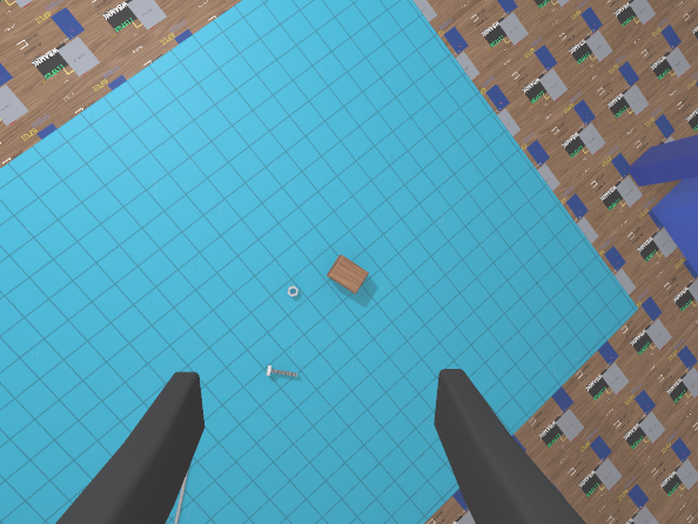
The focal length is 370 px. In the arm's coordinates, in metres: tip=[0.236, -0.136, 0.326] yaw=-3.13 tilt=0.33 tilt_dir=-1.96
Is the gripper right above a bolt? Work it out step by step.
Bolt: pixel (280, 371)
Going straight down, the gripper lands at: (284, 289)
Offset right in the image ≈ -0.005 m
Offset up in the image ≈ -0.079 m
Image right, in the arm's axes = (cos(yaw), sin(yaw)) = (cos(-3.13), sin(-3.13)) = (-1.000, -0.012)
Image up, in the arm's axes = (-sin(yaw), cos(yaw)) = (0.012, -1.000)
Move = offset right × image right + offset up × image up = -0.005 × (-1.000, -0.012) + (-0.079) × (0.012, -1.000) = (0.004, 0.079) m
New position = tip + move = (0.236, -0.136) + (0.004, 0.079) = (0.240, -0.057) m
Length of the move = √(0.004² + 0.079²) = 0.079 m
Lined up (within 0.02 m)? 0.079 ≥ 0.02, so no
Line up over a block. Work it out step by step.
Block: pixel (347, 274)
Going straight down, the gripper lands at: (284, 289)
Offset right in the image ≈ 0.060 m
Offset up in the image ≈ 0.016 m
Image right, in the arm's axes = (cos(yaw), sin(yaw)) = (cos(-3.13), sin(-3.13)) = (-1.000, -0.012)
Image up, in the arm's axes = (-sin(yaw), cos(yaw)) = (0.012, -1.000)
Move = offset right × image right + offset up × image up = 0.060 × (-1.000, -0.012) + 0.016 × (0.012, -1.000) = (-0.060, -0.017) m
New position = tip + move = (0.236, -0.136) + (-0.060, -0.017) = (0.176, -0.153) m
Length of the move = √((-0.060)² + (-0.017)²) = 0.062 m
Already lined up (within 0.02 m)? 0.062 ≥ 0.02, so no
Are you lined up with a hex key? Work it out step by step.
Hex key: pixel (180, 499)
Going straight down, the gripper lands at: (284, 289)
Offset right in the image ≈ -0.099 m
Offset up in the image ≈ -0.196 m
Image right, in the arm's axes = (cos(yaw), sin(yaw)) = (cos(-3.13), sin(-3.13)) = (-1.000, -0.012)
Image up, in the arm's axes = (-sin(yaw), cos(yaw)) = (0.012, -1.000)
Move = offset right × image right + offset up × image up = -0.099 × (-1.000, -0.012) + (-0.196) × (0.012, -1.000) = (0.097, 0.197) m
New position = tip + move = (0.236, -0.136) + (0.097, 0.197) = (0.333, 0.061) m
Length of the move = √(0.097² + 0.197²) = 0.220 m
Lined up (within 0.02 m)? 0.220 ≥ 0.02, so no
